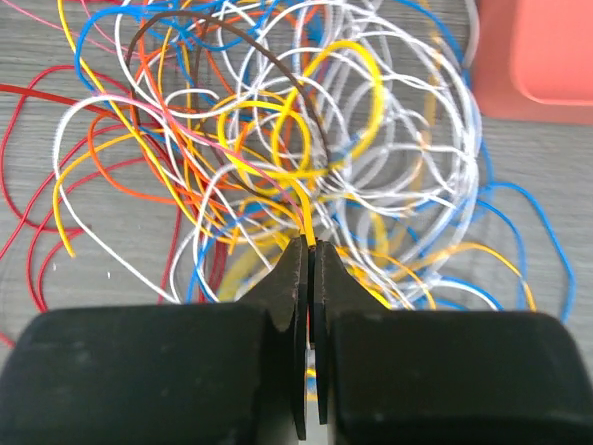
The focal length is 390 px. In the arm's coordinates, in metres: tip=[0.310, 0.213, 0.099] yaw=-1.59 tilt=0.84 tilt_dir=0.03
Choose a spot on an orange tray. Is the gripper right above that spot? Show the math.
Orange tray: at (556, 60)
Spot straight below the gripper: (323, 230)
Error right in the image ≈ 0.133 m
Error up in the image ≈ 0.099 m
Image right, in the arm's axes = (cos(yaw), sin(yaw)) = (cos(-1.59), sin(-1.59)) = (-0.019, -1.000)
Image up, in the arm's axes = (-sin(yaw), cos(yaw)) = (1.000, -0.019)
Move = error right × image right + error up × image up = 0.133 × (-0.019, -1.000) + 0.099 × (1.000, -0.019) = (0.096, -0.135) m
New position = tip + move = (0.310, 0.213) + (0.096, -0.135) = (0.406, 0.078) m
Length of the move = √(0.096² + (-0.135)²) = 0.166 m
Lined up (within 0.02 m)? 0.166 ≥ 0.02, so no
